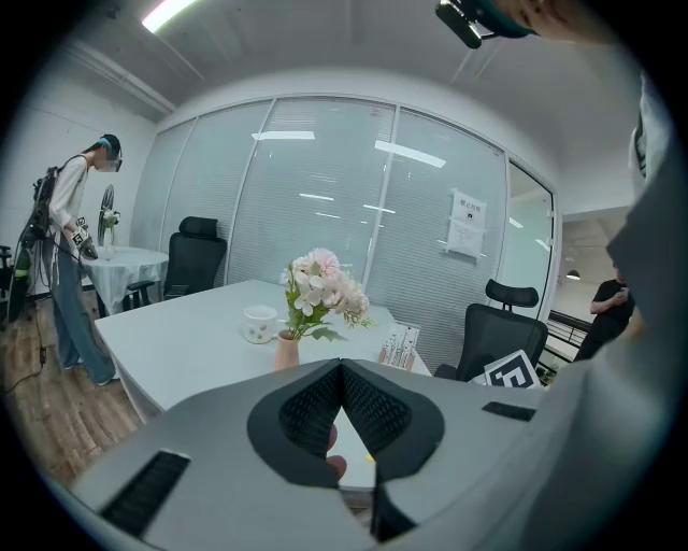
Which sits in front relative to the camera, the spot at [366, 163] or the spot at [342, 330]? the spot at [342, 330]
Please tell me the depth of the spot at [424, 133] as seen from the camera. [cm] 98.9 cm
Compute the depth of the spot at [318, 178] in camera coordinates. [cm] 107.7 cm
Distance, the spot at [342, 330] to the spot at [424, 133]? [cm] 155.9 cm
